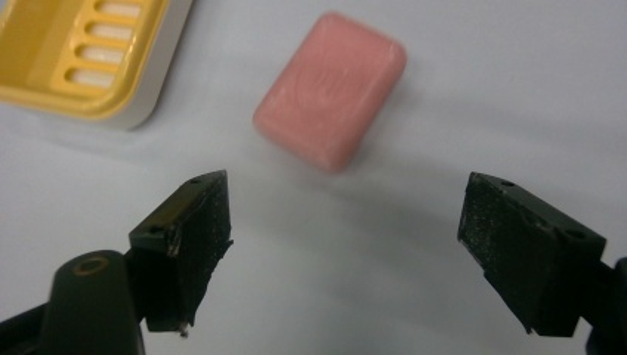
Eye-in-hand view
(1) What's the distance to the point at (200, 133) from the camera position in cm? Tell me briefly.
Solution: The estimated depth of the point at (200, 133) from the camera is 19.3 centimeters.
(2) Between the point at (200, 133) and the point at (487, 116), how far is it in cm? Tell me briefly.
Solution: From the point at (487, 116) to the point at (200, 133) it is 16.6 centimeters.
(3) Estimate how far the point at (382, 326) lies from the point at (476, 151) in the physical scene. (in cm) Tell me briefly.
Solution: The 3D distance between the point at (476, 151) and the point at (382, 326) comes to 10.5 centimeters.
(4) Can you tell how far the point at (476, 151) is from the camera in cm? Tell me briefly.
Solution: The camera sees the point at (476, 151) at a depth of 17.4 centimeters.
